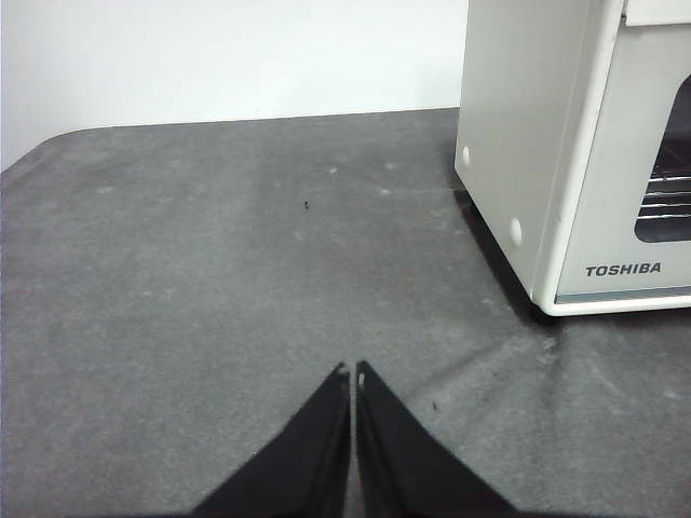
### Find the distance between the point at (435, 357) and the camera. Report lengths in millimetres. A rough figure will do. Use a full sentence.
The photo places the point at (435, 357) at a depth of 296 millimeters.

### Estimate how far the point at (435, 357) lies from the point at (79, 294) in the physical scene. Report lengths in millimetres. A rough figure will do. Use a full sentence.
The vector from the point at (79, 294) to the point at (435, 357) has a length of 266 millimeters.

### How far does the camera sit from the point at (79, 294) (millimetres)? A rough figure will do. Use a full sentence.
The distance between the lens and the point at (79, 294) is 368 millimeters.

